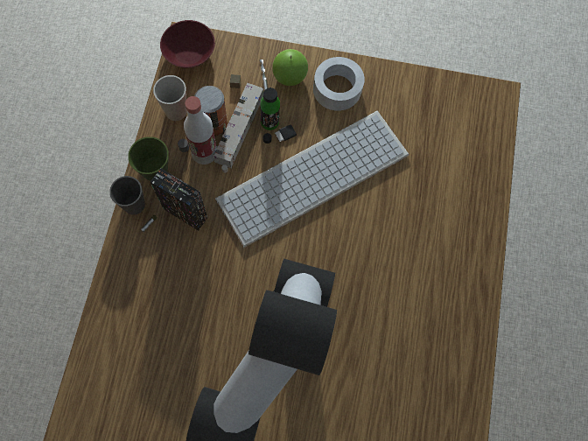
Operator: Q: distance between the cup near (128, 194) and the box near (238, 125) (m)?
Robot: 0.29
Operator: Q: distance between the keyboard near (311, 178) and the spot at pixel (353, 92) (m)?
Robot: 0.23
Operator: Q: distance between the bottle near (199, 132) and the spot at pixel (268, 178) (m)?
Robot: 0.20
